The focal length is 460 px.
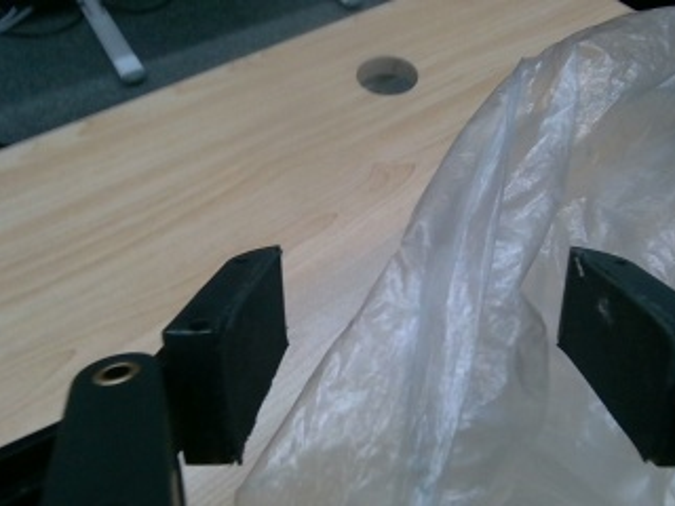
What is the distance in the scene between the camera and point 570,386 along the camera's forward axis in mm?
219

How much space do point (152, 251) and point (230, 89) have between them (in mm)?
151

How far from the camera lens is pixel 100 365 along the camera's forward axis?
6.8cm

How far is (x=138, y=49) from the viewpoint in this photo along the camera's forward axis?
147.6 centimetres

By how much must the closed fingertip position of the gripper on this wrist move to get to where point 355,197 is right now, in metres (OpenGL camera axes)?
(-0.007, 0.044, -0.189)

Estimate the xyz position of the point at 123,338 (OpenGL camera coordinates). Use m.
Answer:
(-0.115, -0.046, -0.257)

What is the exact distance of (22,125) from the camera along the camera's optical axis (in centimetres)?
131.0

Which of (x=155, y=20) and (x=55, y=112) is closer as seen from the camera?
(x=55, y=112)

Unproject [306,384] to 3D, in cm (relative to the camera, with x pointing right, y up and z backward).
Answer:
(-1.5, -6.6, -23.0)

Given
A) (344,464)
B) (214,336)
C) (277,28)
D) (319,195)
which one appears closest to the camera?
(214,336)

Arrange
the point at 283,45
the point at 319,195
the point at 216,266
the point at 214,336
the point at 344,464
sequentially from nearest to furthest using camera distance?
the point at 214,336, the point at 344,464, the point at 216,266, the point at 319,195, the point at 283,45

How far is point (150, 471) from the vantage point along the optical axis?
4.9 cm

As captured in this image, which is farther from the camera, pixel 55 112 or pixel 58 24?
pixel 58 24

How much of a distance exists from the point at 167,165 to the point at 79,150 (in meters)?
0.066

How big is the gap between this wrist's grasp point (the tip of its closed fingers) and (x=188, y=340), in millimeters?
60

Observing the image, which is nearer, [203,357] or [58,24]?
[203,357]

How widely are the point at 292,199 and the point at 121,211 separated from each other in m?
0.108

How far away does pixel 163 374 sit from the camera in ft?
0.223

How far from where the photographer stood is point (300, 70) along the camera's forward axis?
1.227 feet

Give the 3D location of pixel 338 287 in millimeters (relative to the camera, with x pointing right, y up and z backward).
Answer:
(1, -20, -266)

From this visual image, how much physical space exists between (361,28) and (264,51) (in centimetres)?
8.8

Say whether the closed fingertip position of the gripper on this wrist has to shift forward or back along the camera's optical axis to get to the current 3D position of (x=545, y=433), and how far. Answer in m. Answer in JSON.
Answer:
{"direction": "forward", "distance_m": 0.099}

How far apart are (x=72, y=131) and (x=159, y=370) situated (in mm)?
340

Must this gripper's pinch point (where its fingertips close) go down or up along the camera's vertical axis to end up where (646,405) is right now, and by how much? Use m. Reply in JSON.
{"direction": "down", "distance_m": 0.017}

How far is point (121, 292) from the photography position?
27.2cm

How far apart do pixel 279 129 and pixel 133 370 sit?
292 mm

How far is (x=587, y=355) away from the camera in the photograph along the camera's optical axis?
8.8 centimetres
